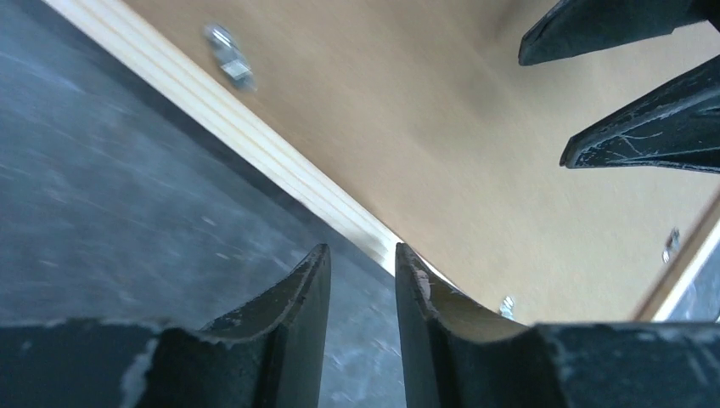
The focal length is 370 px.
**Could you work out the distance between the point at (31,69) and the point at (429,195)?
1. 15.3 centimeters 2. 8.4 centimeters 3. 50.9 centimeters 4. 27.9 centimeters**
1.

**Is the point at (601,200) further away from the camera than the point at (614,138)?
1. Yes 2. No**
1.

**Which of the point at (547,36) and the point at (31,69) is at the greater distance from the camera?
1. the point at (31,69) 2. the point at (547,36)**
2.

